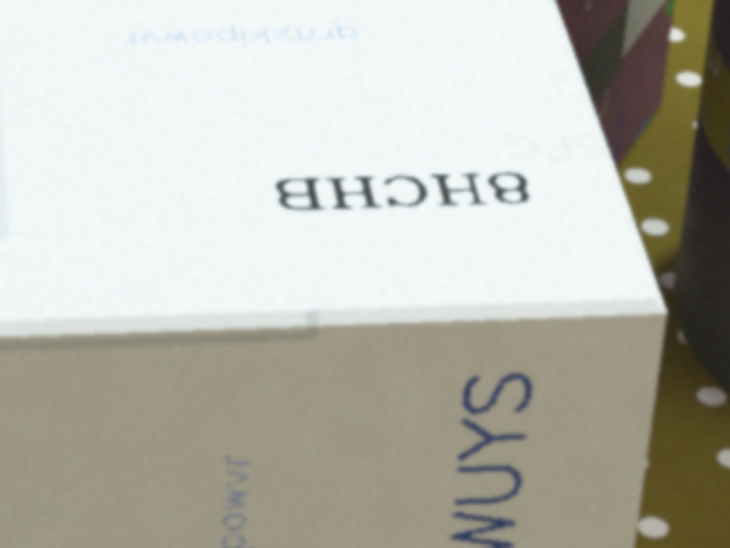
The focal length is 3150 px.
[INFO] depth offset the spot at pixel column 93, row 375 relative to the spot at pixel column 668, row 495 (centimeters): -29
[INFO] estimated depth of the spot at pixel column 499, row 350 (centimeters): 22
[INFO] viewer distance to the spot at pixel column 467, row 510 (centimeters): 23
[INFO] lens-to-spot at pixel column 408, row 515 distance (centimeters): 23
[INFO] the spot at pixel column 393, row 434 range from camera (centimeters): 23
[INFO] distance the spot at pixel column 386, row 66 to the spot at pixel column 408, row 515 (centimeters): 4
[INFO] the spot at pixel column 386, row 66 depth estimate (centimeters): 24
